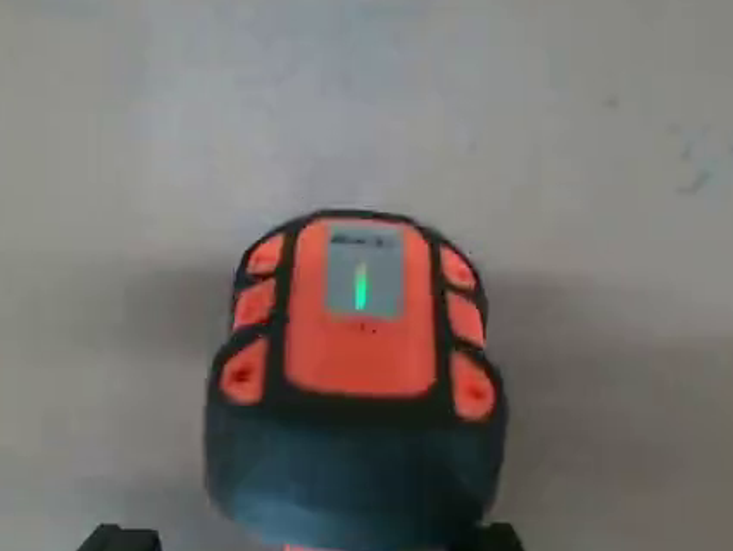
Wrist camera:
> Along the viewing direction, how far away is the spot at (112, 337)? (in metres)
approximately 0.222 m
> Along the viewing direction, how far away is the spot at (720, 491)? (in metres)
approximately 0.232 m
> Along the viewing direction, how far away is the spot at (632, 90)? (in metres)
approximately 0.218 m
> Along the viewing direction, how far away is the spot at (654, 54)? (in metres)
approximately 0.217 m
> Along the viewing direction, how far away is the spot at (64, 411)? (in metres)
approximately 0.224 m
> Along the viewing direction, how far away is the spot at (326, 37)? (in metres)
approximately 0.214 m
